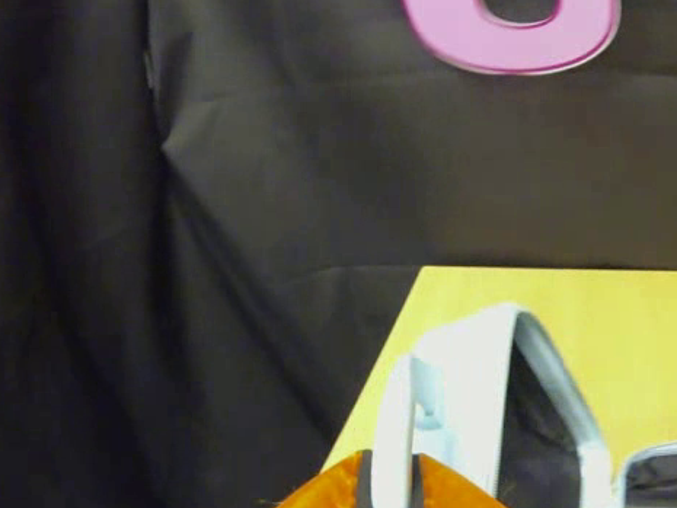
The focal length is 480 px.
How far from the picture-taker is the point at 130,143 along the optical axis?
69.9 cm

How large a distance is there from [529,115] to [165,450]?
0.896 metres

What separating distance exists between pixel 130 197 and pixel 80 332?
0.269 meters

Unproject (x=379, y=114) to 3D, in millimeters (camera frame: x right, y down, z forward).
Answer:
(56, -235, 658)

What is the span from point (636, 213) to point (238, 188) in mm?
684

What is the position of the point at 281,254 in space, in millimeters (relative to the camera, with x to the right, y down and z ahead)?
(-110, 0, 894)

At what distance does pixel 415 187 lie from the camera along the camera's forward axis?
72.3 cm

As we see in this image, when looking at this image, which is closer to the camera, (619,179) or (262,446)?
(619,179)

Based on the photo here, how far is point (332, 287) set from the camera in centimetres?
86.5

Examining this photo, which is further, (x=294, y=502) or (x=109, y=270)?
(x=109, y=270)

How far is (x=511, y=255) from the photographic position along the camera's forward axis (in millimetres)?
744

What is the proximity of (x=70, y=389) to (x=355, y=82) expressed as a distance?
2.302ft

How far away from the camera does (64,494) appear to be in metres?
0.573

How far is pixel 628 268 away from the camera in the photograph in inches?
26.20

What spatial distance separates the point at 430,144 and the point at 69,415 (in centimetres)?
75.2

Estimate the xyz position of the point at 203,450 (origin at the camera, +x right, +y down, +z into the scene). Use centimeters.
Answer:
(-28.2, 44.0, 83.1)

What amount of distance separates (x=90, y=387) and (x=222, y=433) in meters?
0.285

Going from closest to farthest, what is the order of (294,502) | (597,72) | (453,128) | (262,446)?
1. (294,502)
2. (597,72)
3. (453,128)
4. (262,446)

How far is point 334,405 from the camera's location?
0.936 metres

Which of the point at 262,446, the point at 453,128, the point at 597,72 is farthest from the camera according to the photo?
the point at 262,446

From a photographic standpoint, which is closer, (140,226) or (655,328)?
(655,328)

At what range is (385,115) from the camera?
0.657 m

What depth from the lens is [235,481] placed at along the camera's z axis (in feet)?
2.727
